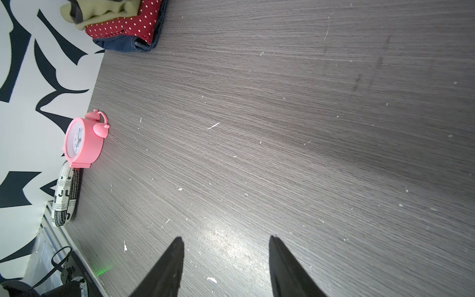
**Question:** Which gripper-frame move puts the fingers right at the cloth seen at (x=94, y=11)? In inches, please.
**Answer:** 8.9 inches left / 6.3 inches up / 11.9 inches forward.

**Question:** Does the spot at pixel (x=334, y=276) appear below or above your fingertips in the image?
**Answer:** Below.

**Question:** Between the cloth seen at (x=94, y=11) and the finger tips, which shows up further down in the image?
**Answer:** The finger tips.

